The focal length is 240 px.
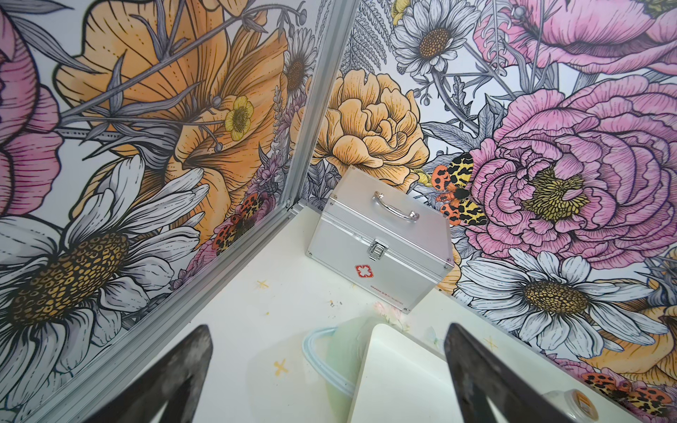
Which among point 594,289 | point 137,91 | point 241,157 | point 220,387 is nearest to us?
point 137,91

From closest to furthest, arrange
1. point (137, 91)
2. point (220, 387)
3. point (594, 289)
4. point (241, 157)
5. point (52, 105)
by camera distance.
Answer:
point (52, 105), point (137, 91), point (220, 387), point (241, 157), point (594, 289)

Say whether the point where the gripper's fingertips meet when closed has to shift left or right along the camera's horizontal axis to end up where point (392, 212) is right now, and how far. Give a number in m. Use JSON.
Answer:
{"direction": "right", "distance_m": 0.116}

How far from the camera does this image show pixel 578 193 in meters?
0.421

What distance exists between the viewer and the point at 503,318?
58.2 cm

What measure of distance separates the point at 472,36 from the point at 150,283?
2.082 ft

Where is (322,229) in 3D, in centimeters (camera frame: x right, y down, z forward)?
(-1.8, 4.6, 47.6)

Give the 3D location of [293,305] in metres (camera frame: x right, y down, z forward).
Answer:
(-0.071, 0.174, 0.438)

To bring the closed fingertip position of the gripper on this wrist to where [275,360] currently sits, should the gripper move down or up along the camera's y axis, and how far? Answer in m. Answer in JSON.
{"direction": "down", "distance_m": 0.174}

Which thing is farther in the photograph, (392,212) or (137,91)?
(392,212)

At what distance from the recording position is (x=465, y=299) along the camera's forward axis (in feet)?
1.986

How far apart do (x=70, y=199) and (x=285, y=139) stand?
0.362m

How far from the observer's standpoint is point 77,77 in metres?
0.175

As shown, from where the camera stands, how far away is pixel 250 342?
373 millimetres

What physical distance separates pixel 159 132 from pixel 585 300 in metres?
0.783

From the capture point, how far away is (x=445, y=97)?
1.467 feet

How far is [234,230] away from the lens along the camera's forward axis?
0.516 m

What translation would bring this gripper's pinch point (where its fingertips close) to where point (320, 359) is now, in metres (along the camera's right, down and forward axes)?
(-0.018, 0.186, 0.294)

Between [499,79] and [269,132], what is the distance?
0.412 metres

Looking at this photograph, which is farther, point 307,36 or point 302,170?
point 302,170

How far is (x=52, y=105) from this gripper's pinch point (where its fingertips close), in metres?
0.245

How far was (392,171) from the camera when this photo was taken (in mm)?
554

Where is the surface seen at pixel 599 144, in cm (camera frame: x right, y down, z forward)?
(43.2, -9.1, 38.2)

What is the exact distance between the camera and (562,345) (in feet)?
1.789

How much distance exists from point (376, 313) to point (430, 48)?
481 mm

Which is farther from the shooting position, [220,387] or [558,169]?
[558,169]

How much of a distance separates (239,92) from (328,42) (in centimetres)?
23.3
